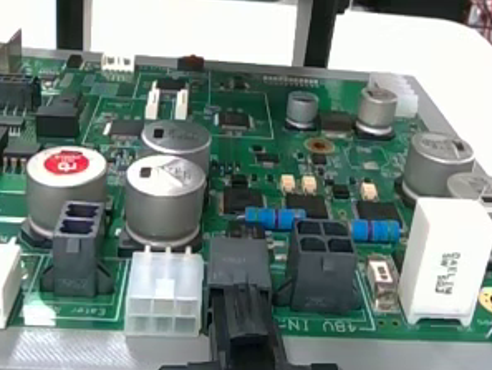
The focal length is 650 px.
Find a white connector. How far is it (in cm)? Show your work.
Location: (168, 294)
Edges: (162, 335), (165, 250)
Size in the image = √((165 − 162)² + (335 − 250)²) = 85 px
Physical size ≈ 1.8 cm
Distance = focal length × physical size / size in the image = 650 × 1.8 / 85 = 13.8 cm
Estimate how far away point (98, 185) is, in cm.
15.4
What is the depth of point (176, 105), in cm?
22.1
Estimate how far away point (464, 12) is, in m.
2.472
